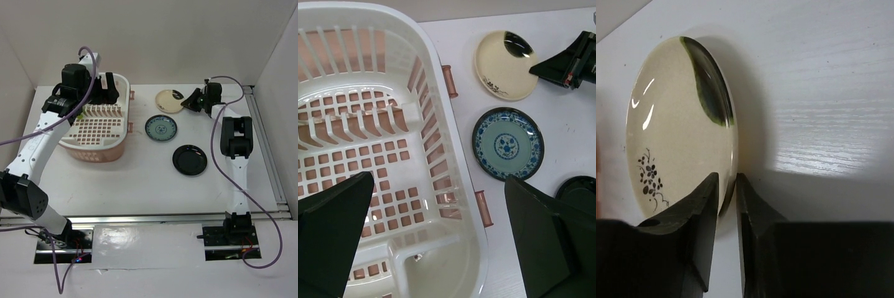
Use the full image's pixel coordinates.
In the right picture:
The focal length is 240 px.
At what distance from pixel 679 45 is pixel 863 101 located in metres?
0.13

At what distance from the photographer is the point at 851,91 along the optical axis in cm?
10.2

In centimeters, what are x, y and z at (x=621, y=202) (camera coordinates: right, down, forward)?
(-14.7, 6.4, 28.3)

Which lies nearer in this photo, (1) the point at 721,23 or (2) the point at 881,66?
(2) the point at 881,66

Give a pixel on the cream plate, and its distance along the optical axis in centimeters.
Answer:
[676,124], 18.4 centimeters

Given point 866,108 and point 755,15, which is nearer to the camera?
point 866,108

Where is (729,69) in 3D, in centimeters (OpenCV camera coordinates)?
(-1.0, -4.9, 15.0)

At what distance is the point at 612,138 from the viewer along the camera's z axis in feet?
0.97

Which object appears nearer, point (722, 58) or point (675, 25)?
point (722, 58)

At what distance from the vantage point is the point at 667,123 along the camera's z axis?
0.633 ft

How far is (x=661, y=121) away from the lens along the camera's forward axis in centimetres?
19.9

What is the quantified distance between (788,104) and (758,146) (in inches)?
1.15

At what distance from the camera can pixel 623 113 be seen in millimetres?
270

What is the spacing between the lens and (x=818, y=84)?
112 millimetres

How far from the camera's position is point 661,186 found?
20.0cm

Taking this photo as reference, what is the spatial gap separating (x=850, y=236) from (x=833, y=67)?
91mm

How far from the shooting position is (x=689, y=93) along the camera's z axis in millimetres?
171
